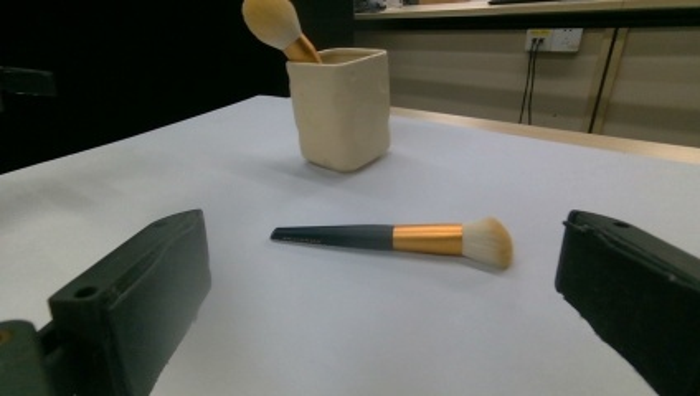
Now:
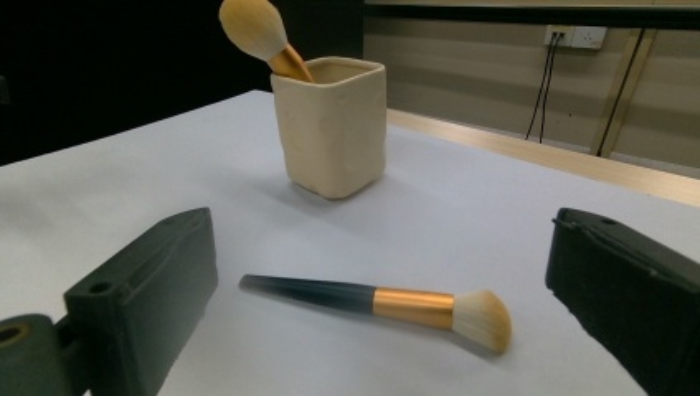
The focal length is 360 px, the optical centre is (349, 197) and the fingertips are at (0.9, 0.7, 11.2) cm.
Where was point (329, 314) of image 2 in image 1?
[350, 252]
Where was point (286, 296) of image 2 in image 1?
[312, 242]
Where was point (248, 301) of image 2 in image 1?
[278, 249]
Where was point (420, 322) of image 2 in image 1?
[433, 251]
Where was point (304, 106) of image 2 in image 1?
[318, 85]
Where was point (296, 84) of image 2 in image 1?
[310, 67]
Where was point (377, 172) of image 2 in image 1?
[383, 148]
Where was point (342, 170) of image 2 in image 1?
[353, 143]
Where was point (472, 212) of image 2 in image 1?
[474, 173]
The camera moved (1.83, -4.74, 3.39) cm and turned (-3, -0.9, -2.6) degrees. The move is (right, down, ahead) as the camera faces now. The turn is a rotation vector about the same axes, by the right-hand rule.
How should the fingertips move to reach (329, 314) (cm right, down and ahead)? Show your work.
Same point in image 1: (350, 252)
Lens distortion: small
Corrected for the turn = (350, 252) rotated by (3, 0.9, 2.6) degrees = (354, 233)
Parallax in y = 233 - 314 = -81 px
Pixels from centre = 233 - 197 = 36 px
Depth = (focal length * move down - pixels from centre * move ahead) / parallax = (360 * (-4.74) - 36 * 3.39) / (-81) = (-1706.4 - 122.04) / (-81) = -1828.44 / (-81) = 22.6 cm
Right of the camera = (x - centre x) * depth / focal length = (329 - 349) * 22.6 / 360 = -1.3 cm
Down from the camera = (y - centre y) * depth / focal length = (314 - 197) * 22.6 / 360 = 7.3 cm
Offset = (right, down, depth) - fingertips = (-1.3, 7.3, 22.6) - (0.9, 0.7, 11.2) = (-2.2, 6.6, 11.4) cm
Between the fingers? no
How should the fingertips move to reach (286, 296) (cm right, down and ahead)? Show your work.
Same point in image 1: (312, 242)
Lens distortion: small
Corrected for the turn = (312, 242) rotated by (3, 0.9, 2.6) degrees = (316, 221)
Parallax in y = 221 - 296 = -75 px
Pixels from centre = 221 - 197 = 24 px
Depth = (focal length * move down - pixels from centre * move ahead) / parallax = (360 * (-4.74) - 24 * 3.39) / (-75) = (-1706.4 - 81.36) / (-75) = -1787.76 / (-75) = 23.8 cm
Right of the camera = (x - centre x) * depth / focal length = (286 - 349) * 23.8 / 360 = -4.2 cm
Down from the camera = (y - centre y) * depth / focal length = (296 - 197) * 23.8 / 360 = 6.5 cm
Offset = (right, down, depth) - fingertips = (-4.2, 6.5, 23.8) - (0.9, 0.7, 11.2) = (-5.1, 5.8, 12.6) cm
Between the fingers? no
